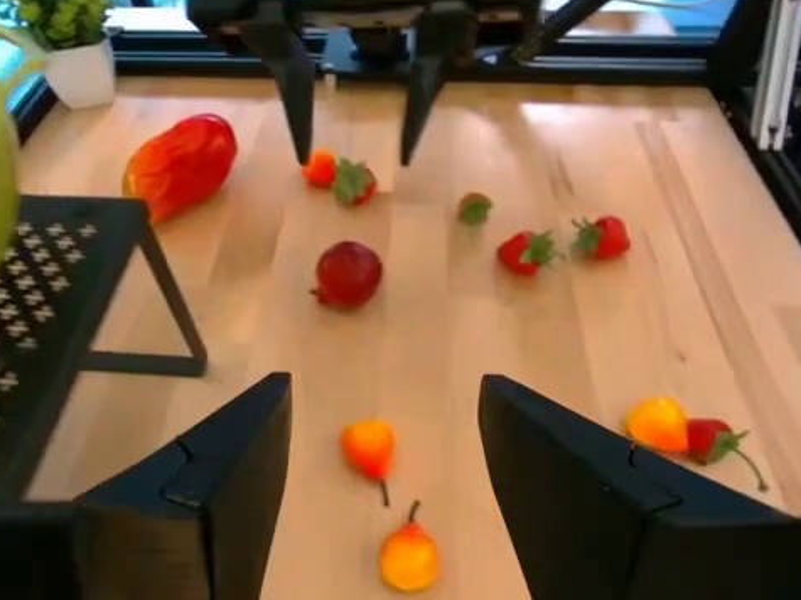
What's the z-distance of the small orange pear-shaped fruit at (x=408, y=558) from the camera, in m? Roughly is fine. About 0.28 m.
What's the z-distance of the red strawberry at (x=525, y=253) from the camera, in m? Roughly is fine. About 0.41 m.
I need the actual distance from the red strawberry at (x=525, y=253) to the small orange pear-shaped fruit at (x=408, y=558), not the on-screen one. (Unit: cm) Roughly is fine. About 24 cm.
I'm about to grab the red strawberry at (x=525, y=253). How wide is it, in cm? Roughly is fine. About 4 cm.
